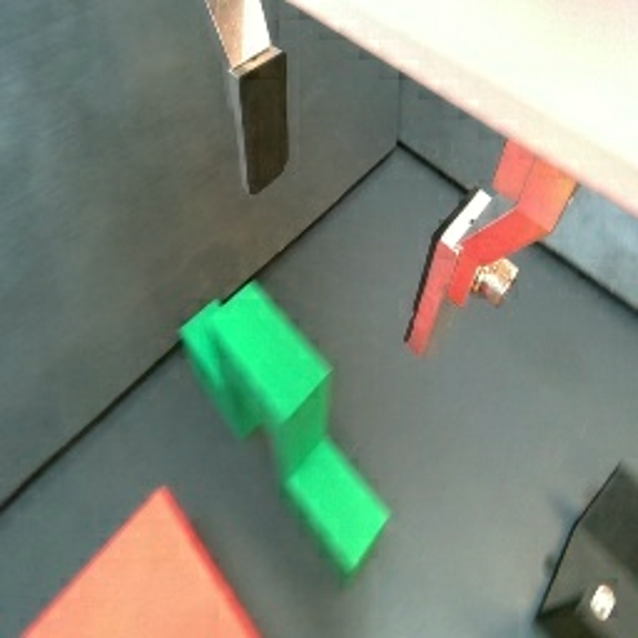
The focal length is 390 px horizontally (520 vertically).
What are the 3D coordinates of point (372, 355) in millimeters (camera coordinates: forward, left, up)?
(315, -49, -20)

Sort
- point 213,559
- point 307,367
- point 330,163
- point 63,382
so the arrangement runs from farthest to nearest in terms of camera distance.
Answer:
point 330,163 → point 63,382 → point 213,559 → point 307,367

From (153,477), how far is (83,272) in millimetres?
117

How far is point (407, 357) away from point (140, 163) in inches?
9.17

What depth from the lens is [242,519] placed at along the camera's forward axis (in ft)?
0.836

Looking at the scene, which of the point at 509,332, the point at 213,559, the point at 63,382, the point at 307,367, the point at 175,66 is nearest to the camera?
the point at 307,367

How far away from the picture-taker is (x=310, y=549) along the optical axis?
9.72 inches

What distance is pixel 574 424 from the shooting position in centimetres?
29.1

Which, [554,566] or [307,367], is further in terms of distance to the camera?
[554,566]

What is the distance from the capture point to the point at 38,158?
0.252 m

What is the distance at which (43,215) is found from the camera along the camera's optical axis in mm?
255

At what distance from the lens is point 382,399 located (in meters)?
0.297

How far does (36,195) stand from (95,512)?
0.526 ft

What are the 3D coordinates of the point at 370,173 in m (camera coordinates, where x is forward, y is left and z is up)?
(0.424, -0.064, 0.121)

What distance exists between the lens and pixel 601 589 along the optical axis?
0.226 metres

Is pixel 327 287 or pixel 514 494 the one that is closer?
pixel 514 494

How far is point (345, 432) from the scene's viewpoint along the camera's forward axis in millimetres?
284

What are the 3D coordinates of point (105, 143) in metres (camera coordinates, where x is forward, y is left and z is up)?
(0.274, 0.145, 0.095)

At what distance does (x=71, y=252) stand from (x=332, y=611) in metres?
0.244

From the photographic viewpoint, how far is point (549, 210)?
0.294ft

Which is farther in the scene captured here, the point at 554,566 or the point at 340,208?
the point at 340,208

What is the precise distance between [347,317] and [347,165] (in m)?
0.133

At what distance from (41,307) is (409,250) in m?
0.299
